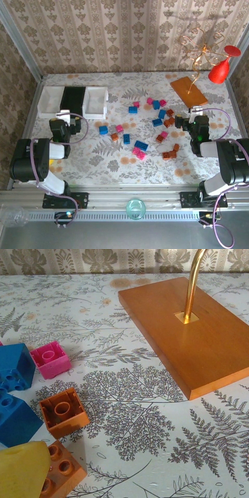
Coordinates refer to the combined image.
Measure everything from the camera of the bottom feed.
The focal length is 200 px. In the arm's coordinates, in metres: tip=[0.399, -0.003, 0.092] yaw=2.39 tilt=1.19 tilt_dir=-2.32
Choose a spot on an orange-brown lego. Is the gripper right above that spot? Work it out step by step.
Orange-brown lego: pixel (64, 411)
Spot straight below the gripper: (151, 492)
Gap right in the picture ≈ -0.076 m
Gap up in the picture ≈ 0.061 m
Picture right, in the arm's axes = (cos(yaw), sin(yaw)) = (cos(2.39), sin(2.39)) = (-0.731, 0.683)
Picture up, in the arm's axes = (-sin(yaw), cos(yaw)) = (-0.683, -0.731)
Move = gap right × picture right + gap up × picture up = -0.076 × (-0.731, 0.683) + 0.061 × (-0.683, -0.731) = (0.014, -0.096) m
Target = tip + move = (0.399, -0.003) + (0.014, -0.096) = (0.413, -0.099) m
Length of the move = √(0.014² + (-0.096)²) = 0.097 m
Lined up (within 0.02 m)? 0.097 ≥ 0.02, so no
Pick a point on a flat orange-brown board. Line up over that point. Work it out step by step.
Flat orange-brown board: pixel (203, 337)
Spot straight below the gripper: (151, 492)
Gap right in the picture ≈ 0.066 m
Gap up in the picture ≈ 0.158 m
Picture right, in the arm's axes = (cos(yaw), sin(yaw)) = (cos(2.39), sin(2.39)) = (-0.731, 0.683)
Picture up, in the arm's axes = (-sin(yaw), cos(yaw)) = (-0.683, -0.731)
Move = gap right × picture right + gap up × picture up = 0.066 × (-0.731, 0.683) + 0.158 × (-0.683, -0.731) = (-0.156, -0.070) m
Target = tip + move = (0.399, -0.003) + (-0.156, -0.070) = (0.243, -0.073) m
Length of the move = √((-0.156)² + (-0.070)²) = 0.171 m
Lined up before the move (within 0.02 m)? 0.171 ≥ 0.02, so no
